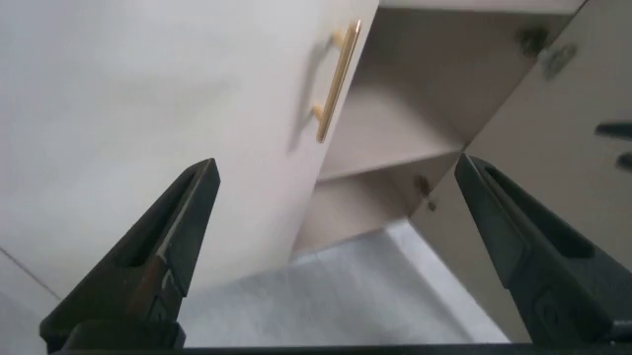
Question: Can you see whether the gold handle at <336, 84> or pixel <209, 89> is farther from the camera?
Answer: the gold handle at <336, 84>

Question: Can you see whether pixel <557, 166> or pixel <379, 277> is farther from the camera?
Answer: pixel <379, 277>

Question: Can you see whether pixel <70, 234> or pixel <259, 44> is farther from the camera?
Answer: pixel <70, 234>

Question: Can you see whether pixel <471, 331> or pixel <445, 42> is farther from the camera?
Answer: pixel <471, 331>

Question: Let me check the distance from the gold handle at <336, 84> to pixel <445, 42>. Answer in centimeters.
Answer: ~48.8cm

